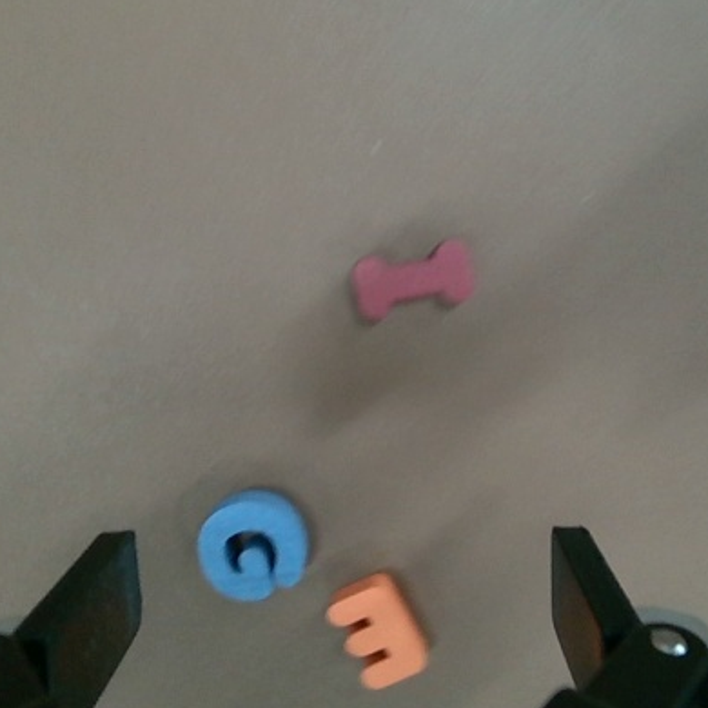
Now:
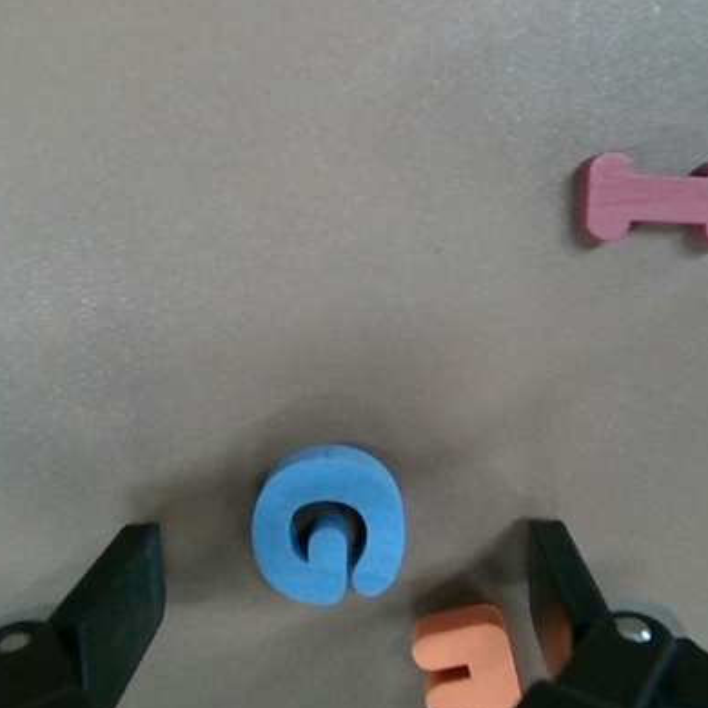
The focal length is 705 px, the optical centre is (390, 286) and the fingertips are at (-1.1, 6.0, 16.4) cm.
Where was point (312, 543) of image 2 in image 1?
[241, 560]
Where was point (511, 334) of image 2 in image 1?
[339, 393]
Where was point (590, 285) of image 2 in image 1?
[382, 347]
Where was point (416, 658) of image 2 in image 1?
[332, 617]
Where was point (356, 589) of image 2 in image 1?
[279, 584]
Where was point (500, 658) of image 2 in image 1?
[391, 608]
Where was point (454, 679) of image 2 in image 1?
[363, 628]
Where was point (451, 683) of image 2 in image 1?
[360, 631]
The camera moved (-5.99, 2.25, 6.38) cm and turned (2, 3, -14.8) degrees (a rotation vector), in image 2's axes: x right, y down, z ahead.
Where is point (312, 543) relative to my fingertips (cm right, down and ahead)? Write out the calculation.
In image 1: (241, 560)
Lens distortion: small
Corrected for the turn = (241, 560) rotated by (-2, -3, 14.8) degrees = (130, 539)
Shift in x = 130 − 312 = -182 px
Pixels from centre = 130 − 390 = -260 px
Depth = (focal length × move right − pixels from centre × move ahead) / shift = (705 × (-5.99) − (-260) × 6.38) / (-182) = (-4222.95 − (-1658.8)) / (-182) = -2564.15 / (-182) = 14.1 cm
Right of the camera = (x − centre x) × depth / focal length = (312 − 390) × 14.1 / 705 = -1.6 cm
Down from the camera = (y − centre y) × depth / focal length = (543 − 286) × 14.1 / 705 = 5.1 cm
From the fingertips = (right, down, depth) − fingertips = (-1.6, 5.1, 14.1) − (-1.1, 6.0, 16.4) = (-0.5, -0.9, -2.3) cm
Between the fingers? maybe
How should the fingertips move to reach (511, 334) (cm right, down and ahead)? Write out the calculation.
In image 1: (339, 393)
Lens distortion: small
Corrected for the turn = (339, 393) rotated by (-2, -3, 14.8) degrees = (273, 397)
Shift in x = 273 − 511 = -238 px
Pixels from centre = 273 − 390 = -117 px
Depth = (focal length × move right − pixels from centre × move ahead) / shift = (705 × (-5.99) − (-117) × 6.38) / (-238) = (-4222.95 − (-746.46)) / (-238) = -3476.49 / (-238) = 14.6 cm
Right of the camera = (x − centre x) × depth / focal length = (511 − 390) × 14.6 / 705 = 2.5 cm
Down from the camera = (y − centre y) × depth / focal length = (334 − 286) × 14.6 / 705 = 1.0 cm
From the fingertips = (right, down, depth) − fingertips = (2.5, 1.0, 14.6) − (-1.1, 6.0, 16.4) = (3.6, -5.0, -1.8) cm
Between the fingers? no
